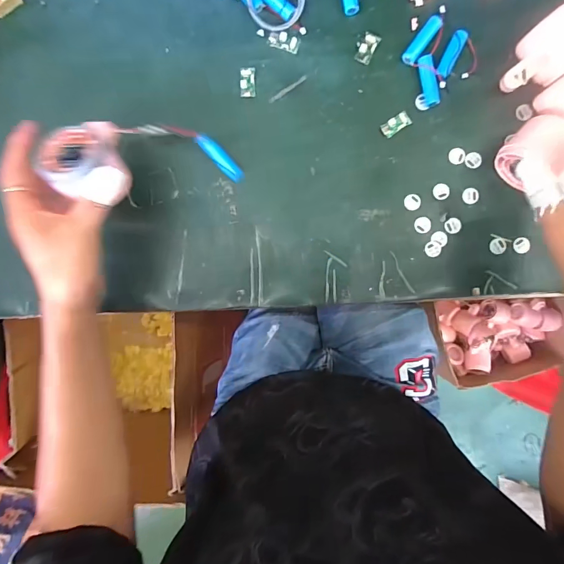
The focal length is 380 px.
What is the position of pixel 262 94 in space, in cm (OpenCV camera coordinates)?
(-2.0, -19.9, 40.3)

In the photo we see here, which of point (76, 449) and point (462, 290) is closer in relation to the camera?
point (76, 449)

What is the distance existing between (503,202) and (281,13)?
30.3 cm

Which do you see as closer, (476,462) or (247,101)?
(247,101)

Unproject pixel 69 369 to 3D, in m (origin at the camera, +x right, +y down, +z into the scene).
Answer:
(-0.192, 0.079, 0.343)

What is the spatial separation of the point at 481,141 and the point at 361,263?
0.587ft

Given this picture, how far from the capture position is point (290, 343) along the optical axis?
21.40 inches

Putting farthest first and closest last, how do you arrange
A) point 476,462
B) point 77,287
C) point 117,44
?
1. point 476,462
2. point 117,44
3. point 77,287

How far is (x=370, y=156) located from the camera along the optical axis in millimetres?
404

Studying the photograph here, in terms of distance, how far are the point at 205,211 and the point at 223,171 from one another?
4.7 cm

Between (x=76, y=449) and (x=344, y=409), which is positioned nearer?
(x=76, y=449)

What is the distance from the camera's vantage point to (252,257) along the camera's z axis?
412mm

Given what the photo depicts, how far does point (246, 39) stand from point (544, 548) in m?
0.519

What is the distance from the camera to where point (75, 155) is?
32.3cm

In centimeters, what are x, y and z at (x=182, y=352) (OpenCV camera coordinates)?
(-16.6, 11.8, 63.8)

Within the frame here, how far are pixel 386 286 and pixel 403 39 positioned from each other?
259mm

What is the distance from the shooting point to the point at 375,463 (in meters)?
0.347

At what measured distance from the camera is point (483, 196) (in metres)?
0.404

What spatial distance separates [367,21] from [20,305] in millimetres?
480

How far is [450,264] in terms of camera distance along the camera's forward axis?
0.406 meters

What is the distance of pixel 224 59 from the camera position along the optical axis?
0.401 m

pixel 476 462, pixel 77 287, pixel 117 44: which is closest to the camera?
pixel 77 287

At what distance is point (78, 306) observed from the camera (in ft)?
1.115
